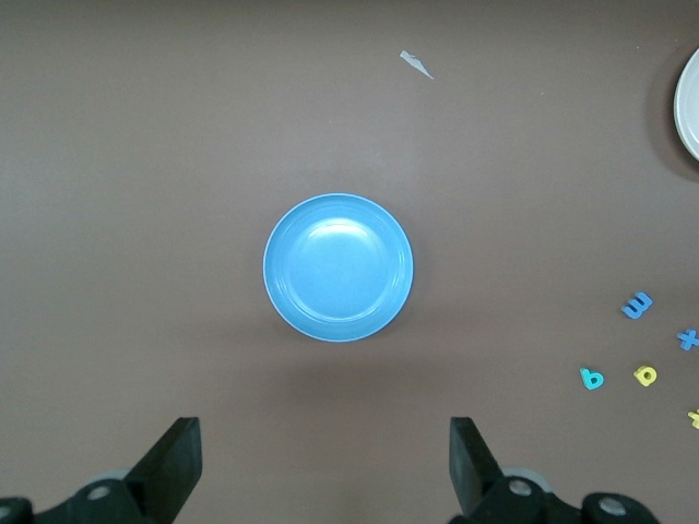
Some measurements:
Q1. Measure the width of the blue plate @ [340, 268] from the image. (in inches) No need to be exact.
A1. Best guess: 8 in.

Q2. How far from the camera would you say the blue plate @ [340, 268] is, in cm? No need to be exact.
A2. The camera is 57 cm from the blue plate @ [340, 268].

